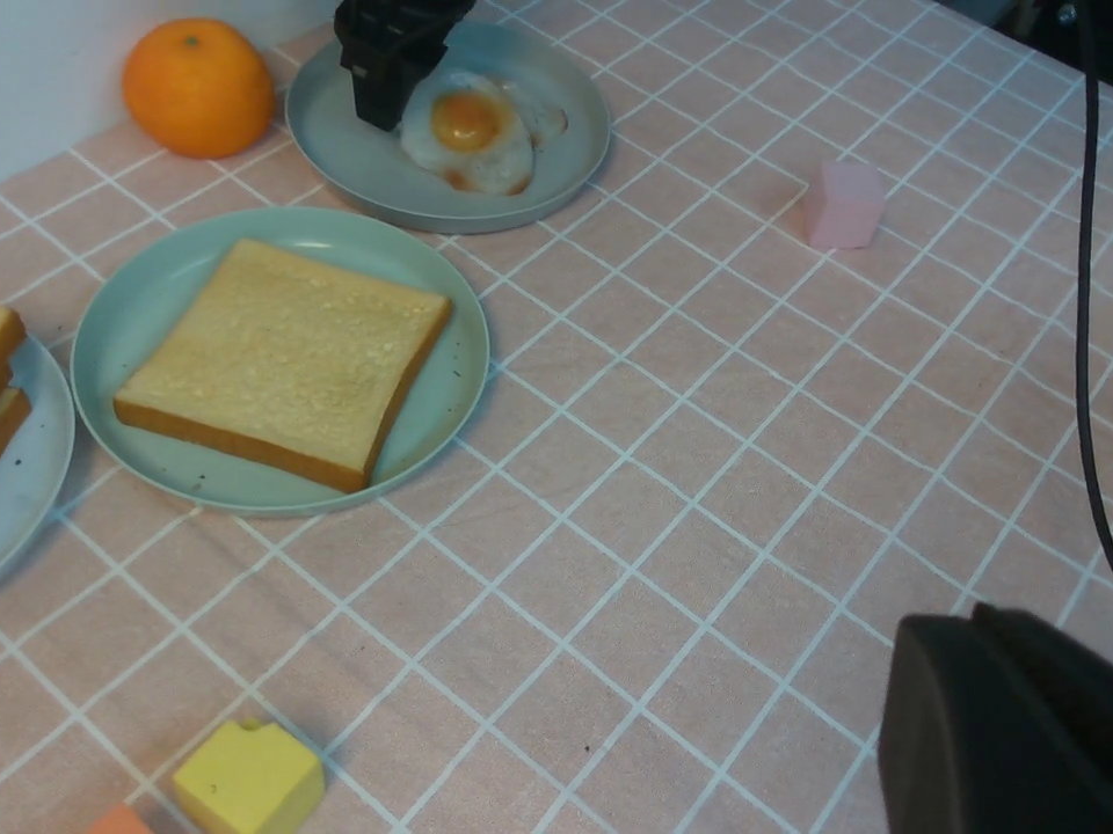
Query: Estimate the distance between the camera and the mint-green plate at 132,314.
Result: Roughly 51.2 centimeters.
Query: Any idea how wide the mint-green plate at 132,314 is?
Result: Roughly 19.0 centimeters.
Query: Before I do anything, I need to know how wide the orange yolk is.
Result: Roughly 3.9 centimeters.
Query: Width of the pink cube please.
Result: Roughly 4.7 centimeters.
Query: At what distance from the camera does the orange yolk appear?
Result: Roughly 57.8 centimeters.
